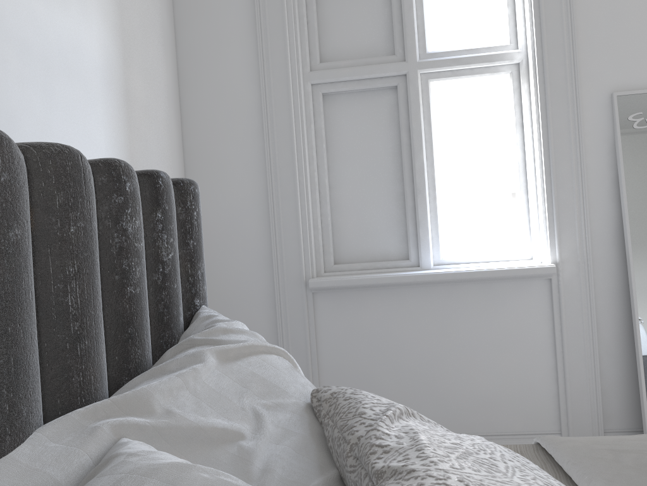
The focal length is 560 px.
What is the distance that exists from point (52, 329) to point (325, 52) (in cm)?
230

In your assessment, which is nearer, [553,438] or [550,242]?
[553,438]

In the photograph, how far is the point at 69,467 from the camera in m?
0.65

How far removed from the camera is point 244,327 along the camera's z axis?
3.99 ft

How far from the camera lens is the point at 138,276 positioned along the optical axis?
38.7 inches

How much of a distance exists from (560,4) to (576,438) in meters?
2.00

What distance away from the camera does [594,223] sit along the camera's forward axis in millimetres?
2481

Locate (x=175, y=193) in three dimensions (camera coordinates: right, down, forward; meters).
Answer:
(-0.33, -0.11, 1.24)

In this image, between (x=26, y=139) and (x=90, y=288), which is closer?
(x=90, y=288)

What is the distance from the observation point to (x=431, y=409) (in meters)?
2.57

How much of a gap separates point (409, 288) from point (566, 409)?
2.84 feet

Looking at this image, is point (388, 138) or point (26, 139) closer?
point (26, 139)

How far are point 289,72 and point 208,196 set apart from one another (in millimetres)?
696

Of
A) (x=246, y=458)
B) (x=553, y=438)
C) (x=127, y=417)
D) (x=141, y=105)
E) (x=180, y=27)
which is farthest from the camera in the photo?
(x=180, y=27)

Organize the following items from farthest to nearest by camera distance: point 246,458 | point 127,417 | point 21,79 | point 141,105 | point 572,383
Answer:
point 572,383 → point 141,105 → point 21,79 → point 246,458 → point 127,417

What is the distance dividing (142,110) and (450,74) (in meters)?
1.41

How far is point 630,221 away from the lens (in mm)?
2405

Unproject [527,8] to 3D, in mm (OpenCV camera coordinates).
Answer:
(917, -1041, 2513)

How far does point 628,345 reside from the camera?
247 centimetres

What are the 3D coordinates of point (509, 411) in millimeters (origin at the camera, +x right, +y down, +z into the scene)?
(841, 767, 2531)

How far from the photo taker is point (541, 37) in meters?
2.48

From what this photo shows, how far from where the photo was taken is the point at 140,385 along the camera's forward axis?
0.88m

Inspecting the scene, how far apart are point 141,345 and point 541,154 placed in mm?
2081
